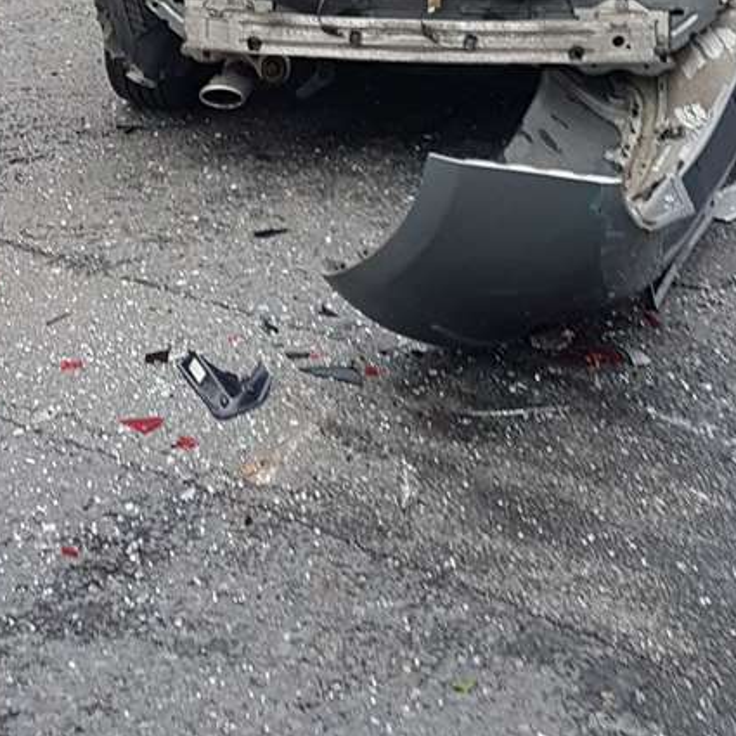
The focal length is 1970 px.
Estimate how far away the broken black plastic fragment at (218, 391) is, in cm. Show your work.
Edge pixels: (176, 367), (272, 385)
Actual size ~ 21.4 cm
Apparent size = sqrt((272 - 176)**2 + (385 - 367)**2) = 98 px
Depth = focal length * actual size / apparent size = 1970 * 21.4 / 98 = 430.2 cm
